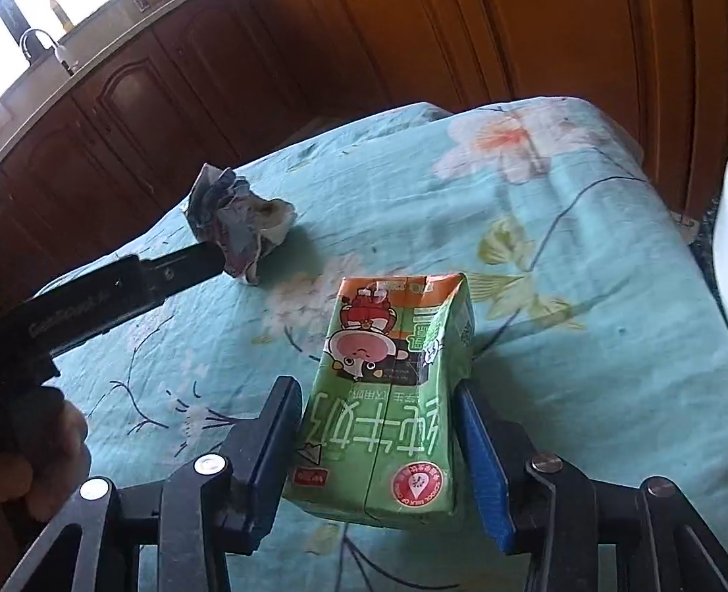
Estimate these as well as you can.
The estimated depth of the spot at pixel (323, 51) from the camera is 41.8 inches.
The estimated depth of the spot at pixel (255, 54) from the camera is 47.2 inches.
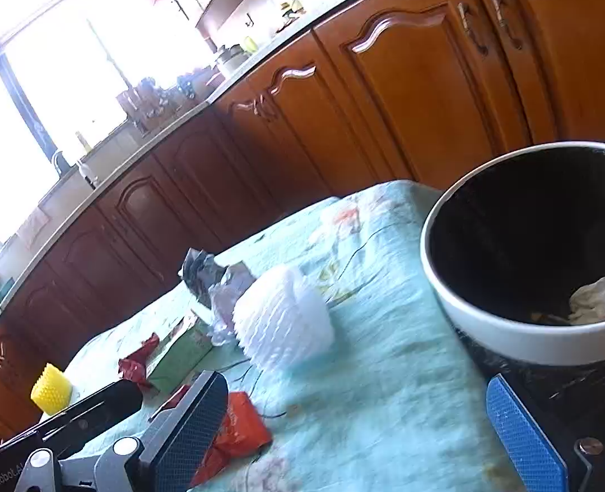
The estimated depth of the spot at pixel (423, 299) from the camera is 8.4 inches.
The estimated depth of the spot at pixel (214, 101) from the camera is 57.2 inches.
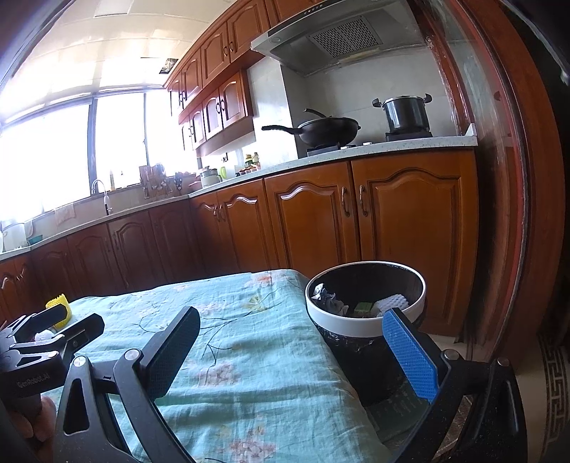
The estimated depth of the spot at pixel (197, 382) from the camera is 7.9 inches.
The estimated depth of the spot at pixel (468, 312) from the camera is 24.0 inches.
